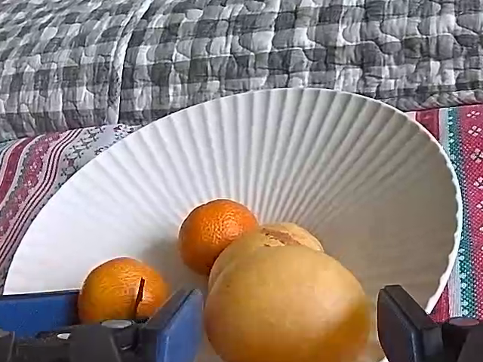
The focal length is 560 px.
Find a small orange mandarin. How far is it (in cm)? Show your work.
Position in the image: (207, 232)
Edge pixels: (182, 260), (239, 203)
Apparent size = sqrt((239 - 182)^2 + (260 - 203)^2) = 81 px
Real size: about 3.7 cm
Depth = focal length * real size / apparent size = 560 * 3.7 / 81 = 25.6 cm
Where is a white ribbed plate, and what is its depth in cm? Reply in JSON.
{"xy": [349, 167], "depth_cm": 27.3}
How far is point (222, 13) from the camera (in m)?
0.40
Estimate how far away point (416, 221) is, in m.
0.22
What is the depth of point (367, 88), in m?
0.34
